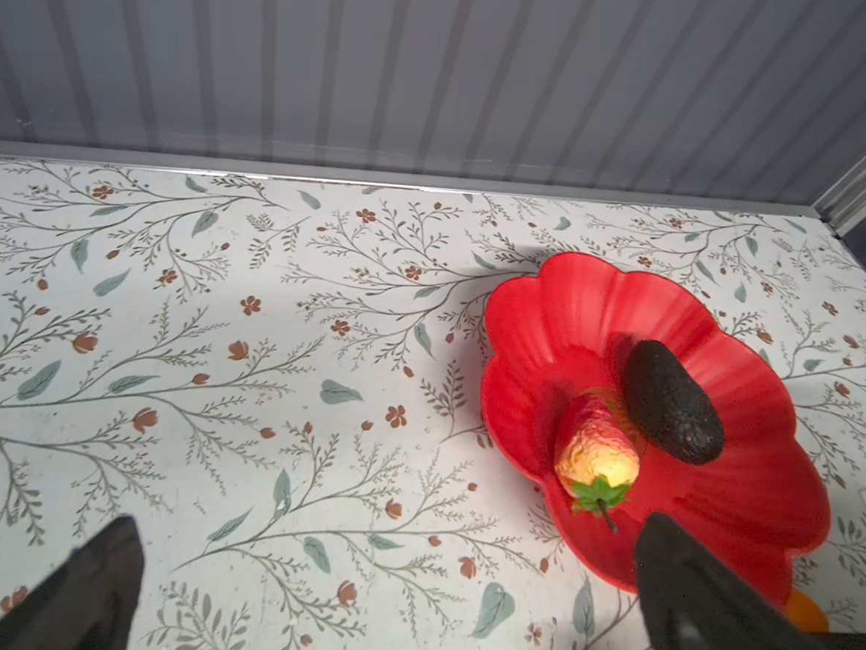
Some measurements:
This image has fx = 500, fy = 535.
**To get the fruit bowl @ x=566, y=320 out of the picture by the longest sideways route, do I slide it left or right?**
Left.

**Pushing it toward the image centre, which direction does the dark avocado go: left or right?**
Left.

